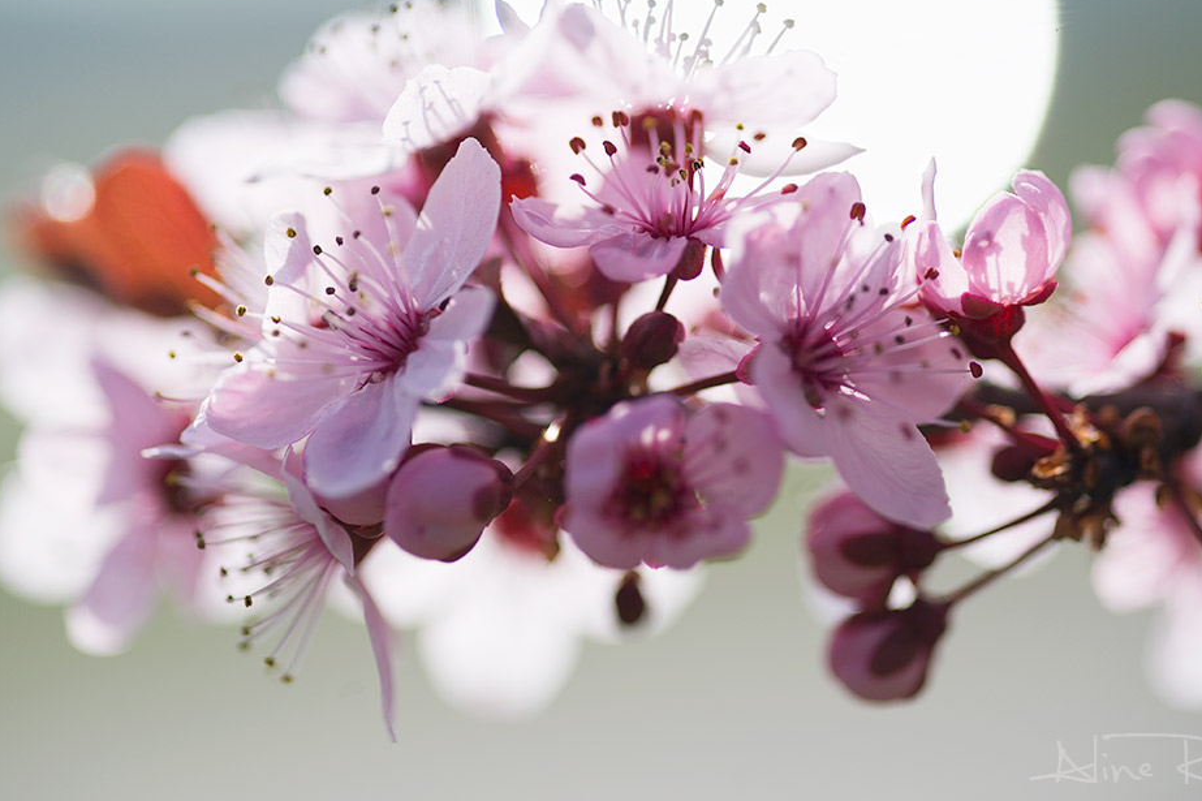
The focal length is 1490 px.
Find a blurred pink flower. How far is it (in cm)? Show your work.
Pixel: (847, 348)
Opposite edges: (784, 198), (922, 526)
Size in the image = sqrt((922 - 784)^2 + (526 - 198)^2) = 356 px
Actual size: about 2.1 cm
Depth = focal length * actual size / size in the image = 1490 * 2.1 / 356 = 8.8 cm
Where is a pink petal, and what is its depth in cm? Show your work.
Pixel: (455, 224)
Opposite edges: (423, 308), (482, 146)
Size in the image = sqrt((482 - 423)^2 + (308 - 146)^2) = 172 px
Actual size: about 1.0 cm
Depth = focal length * actual size / size in the image = 1490 * 1.0 / 172 = 8.7 cm
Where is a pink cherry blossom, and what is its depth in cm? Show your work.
Pixel: (363, 334)
Opposite edges: (284, 446), (481, 146)
Size in the image = sqrt((481 - 284)^2 + (446 - 146)^2) = 359 px
Actual size: about 2.2 cm
Depth = focal length * actual size / size in the image = 1490 * 2.2 / 359 = 9.1 cm
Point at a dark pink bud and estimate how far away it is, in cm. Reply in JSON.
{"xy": [864, 548], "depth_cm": 10.3}
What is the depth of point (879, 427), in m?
0.090
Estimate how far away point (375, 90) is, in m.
0.120
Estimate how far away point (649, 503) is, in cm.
8.4
